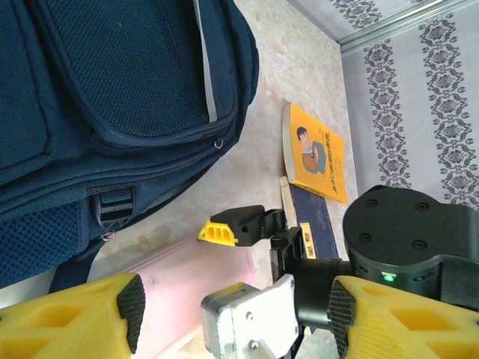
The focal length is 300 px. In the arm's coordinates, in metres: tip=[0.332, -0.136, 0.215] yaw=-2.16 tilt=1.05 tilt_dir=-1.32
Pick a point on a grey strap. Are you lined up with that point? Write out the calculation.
Grey strap: at (208, 86)
Spot straight below the gripper: (56, 269)
Offset right in the image ≈ 0.071 m
Offset up in the image ≈ 0.144 m
Image right, in the arm's axes = (cos(yaw), sin(yaw)) = (cos(-2.16), sin(-2.16)) = (-0.556, -0.831)
Image up, in the arm's axes = (-sin(yaw), cos(yaw)) = (0.831, -0.556)
Move = offset right × image right + offset up × image up = 0.071 × (-0.556, -0.831) + 0.144 × (0.831, -0.556) = (0.080, -0.139) m
Target = tip + move = (0.332, -0.136) + (0.080, -0.139) = (0.412, -0.275) m
Length of the move = √(0.080² + (-0.139)²) = 0.160 m
Lined up (within 0.02 m)? 0.160 ≥ 0.02, so no
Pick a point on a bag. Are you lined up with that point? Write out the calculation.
Bag: at (127, 95)
Spot straight below the gripper: (56, 269)
Offset right in the image ≈ 0.010 m
Offset up in the image ≈ 0.113 m
Image right, in the arm's axes = (cos(yaw), sin(yaw)) = (cos(-2.16), sin(-2.16)) = (-0.556, -0.831)
Image up, in the arm's axes = (-sin(yaw), cos(yaw)) = (0.831, -0.556)
Move = offset right × image right + offset up × image up = 0.010 × (-0.556, -0.831) + 0.113 × (0.831, -0.556) = (0.088, -0.071) m
Target = tip + move = (0.332, -0.136) + (0.088, -0.071) = (0.420, -0.207) m
Length of the move = √(0.088² + (-0.071)²) = 0.113 m
Lined up (within 0.02 m)? 0.113 ≥ 0.02, so no
